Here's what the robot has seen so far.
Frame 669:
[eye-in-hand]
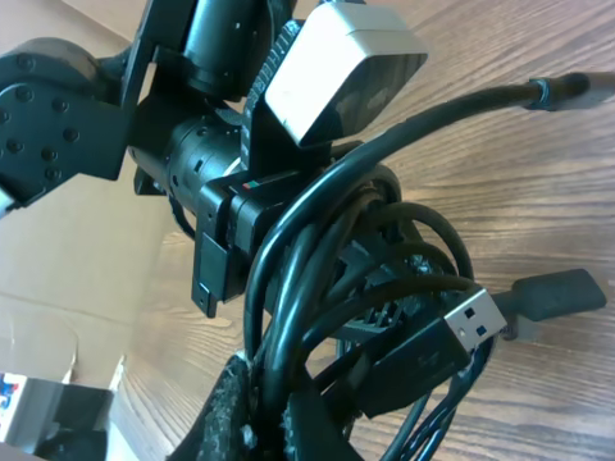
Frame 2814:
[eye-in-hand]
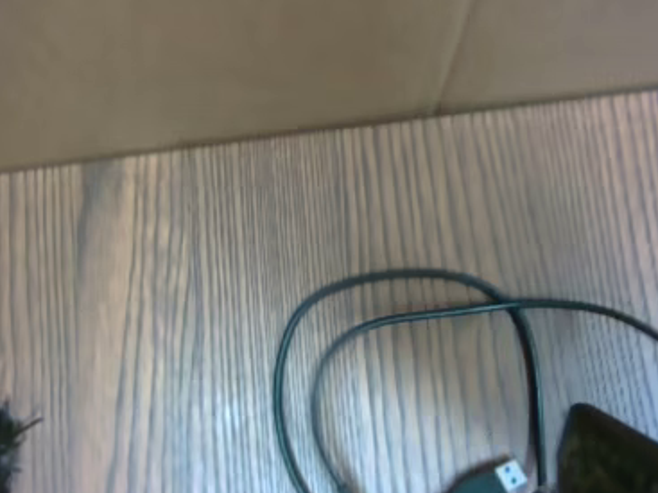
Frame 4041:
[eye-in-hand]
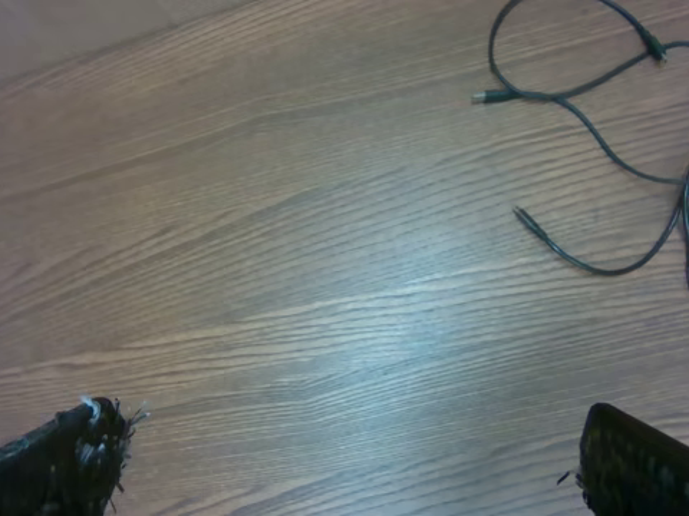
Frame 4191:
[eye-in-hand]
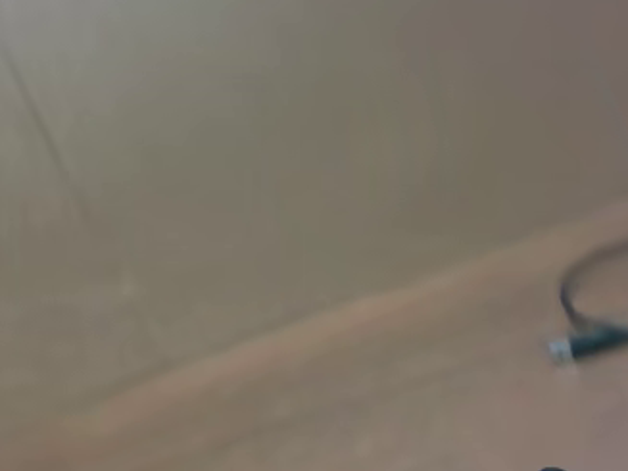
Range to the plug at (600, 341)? 43.1 cm
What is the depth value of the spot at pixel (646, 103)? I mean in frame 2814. 33.7 cm
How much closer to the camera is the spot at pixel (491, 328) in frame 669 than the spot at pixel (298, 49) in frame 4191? 41.2 cm
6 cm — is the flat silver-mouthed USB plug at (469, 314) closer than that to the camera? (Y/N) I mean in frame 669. N
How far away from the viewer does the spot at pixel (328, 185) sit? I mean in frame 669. 9.4 cm
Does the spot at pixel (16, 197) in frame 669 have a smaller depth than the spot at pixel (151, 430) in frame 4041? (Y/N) Y
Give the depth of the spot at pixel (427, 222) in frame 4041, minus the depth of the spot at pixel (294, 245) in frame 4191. -14.4 cm
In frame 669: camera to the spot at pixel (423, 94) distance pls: 44.0 cm
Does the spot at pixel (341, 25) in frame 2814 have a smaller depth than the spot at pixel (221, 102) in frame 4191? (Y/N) Y
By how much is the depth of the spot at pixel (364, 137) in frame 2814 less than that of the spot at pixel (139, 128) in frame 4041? 21.5 cm
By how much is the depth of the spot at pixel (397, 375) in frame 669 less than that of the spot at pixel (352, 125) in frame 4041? 36.2 cm
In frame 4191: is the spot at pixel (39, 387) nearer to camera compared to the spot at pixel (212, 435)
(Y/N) N
